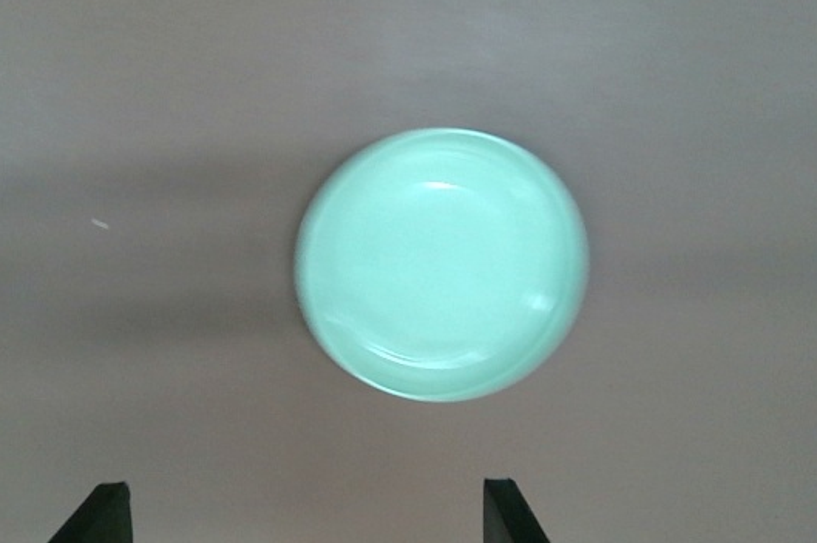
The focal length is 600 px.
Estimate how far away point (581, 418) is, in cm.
47.7
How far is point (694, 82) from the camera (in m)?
0.410
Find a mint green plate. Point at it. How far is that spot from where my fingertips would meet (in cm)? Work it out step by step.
Where the fingertips would meet: pixel (307, 491), depth ≈ 16.4 cm
Mint green plate: pixel (440, 259), depth ≈ 43.8 cm
Forward = object depth − fingertip depth = 43.8 − 16.4 = 27.4 cm
Right of the fingertips ≈ 8.0 cm
Down from the fingertips ≈ -7.0 cm
Straight-line distance = √(forward² + right² + down²) = √(27.4² + 8.0² + (-7.0)²) = 29.4 cm
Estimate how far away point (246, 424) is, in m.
0.478
